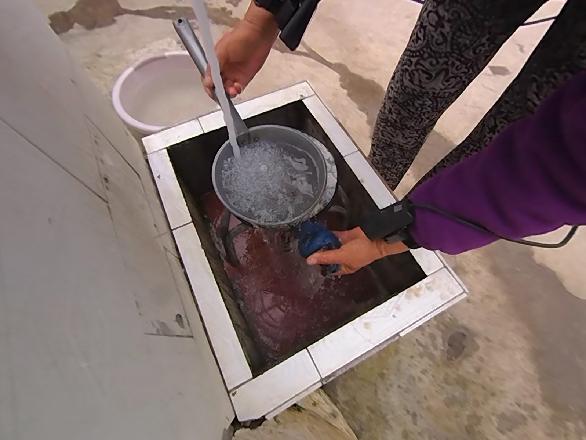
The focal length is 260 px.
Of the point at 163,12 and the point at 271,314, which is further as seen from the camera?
the point at 163,12

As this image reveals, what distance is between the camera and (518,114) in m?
0.442

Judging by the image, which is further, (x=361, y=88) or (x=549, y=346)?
(x=361, y=88)

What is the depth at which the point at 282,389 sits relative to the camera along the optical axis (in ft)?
1.265

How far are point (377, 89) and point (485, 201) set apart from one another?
113.3 cm

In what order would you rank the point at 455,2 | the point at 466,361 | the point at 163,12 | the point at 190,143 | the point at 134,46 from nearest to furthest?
the point at 455,2, the point at 190,143, the point at 466,361, the point at 134,46, the point at 163,12

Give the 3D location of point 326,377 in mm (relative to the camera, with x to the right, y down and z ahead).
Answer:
(49, 234, 394)

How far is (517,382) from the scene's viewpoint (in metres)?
0.758

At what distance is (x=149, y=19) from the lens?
1345mm

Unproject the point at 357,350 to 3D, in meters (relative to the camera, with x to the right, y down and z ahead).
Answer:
(0.100, 0.203, 0.409)

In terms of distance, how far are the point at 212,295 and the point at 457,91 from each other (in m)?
0.597

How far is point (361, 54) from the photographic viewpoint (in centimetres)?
132.3

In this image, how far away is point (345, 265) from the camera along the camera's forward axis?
0.428 m

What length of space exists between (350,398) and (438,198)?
655mm

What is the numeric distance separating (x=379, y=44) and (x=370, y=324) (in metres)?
1.451

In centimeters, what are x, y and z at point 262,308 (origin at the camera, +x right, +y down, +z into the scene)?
(-7.1, 20.9, 62.3)

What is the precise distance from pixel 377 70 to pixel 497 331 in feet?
3.731

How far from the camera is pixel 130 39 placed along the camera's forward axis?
4.152ft

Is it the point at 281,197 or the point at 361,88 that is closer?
the point at 281,197

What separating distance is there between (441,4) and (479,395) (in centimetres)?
94.0

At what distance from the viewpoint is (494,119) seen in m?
0.492

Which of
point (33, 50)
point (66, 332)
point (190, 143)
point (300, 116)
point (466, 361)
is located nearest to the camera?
point (66, 332)

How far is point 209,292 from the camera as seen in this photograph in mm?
443
